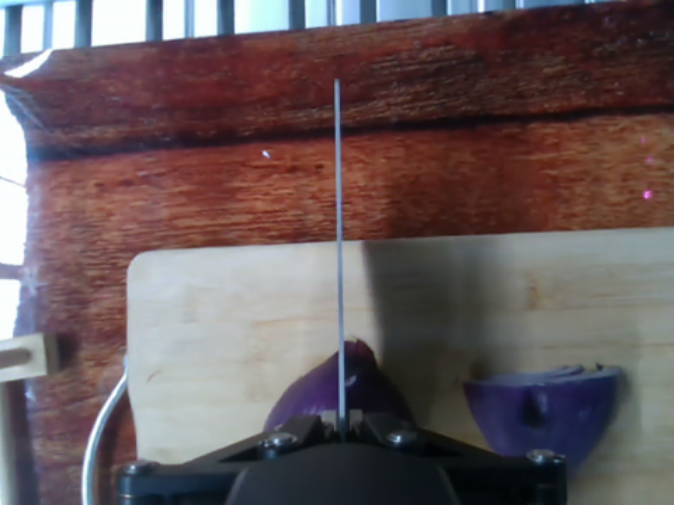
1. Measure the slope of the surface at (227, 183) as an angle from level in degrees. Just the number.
0
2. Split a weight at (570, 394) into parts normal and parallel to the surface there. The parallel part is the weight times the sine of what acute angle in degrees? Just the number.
2
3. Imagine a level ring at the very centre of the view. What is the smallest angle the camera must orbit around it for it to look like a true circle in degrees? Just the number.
6
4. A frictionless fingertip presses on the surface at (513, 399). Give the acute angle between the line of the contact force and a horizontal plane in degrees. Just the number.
58
